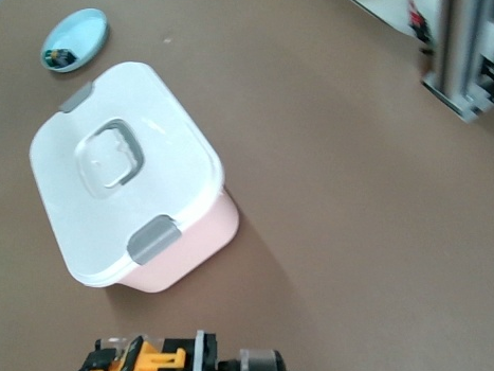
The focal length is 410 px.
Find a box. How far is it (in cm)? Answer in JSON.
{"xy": [139, 206], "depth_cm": 51.7}
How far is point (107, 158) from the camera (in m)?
0.573
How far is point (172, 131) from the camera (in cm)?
54.2
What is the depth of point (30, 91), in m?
1.011
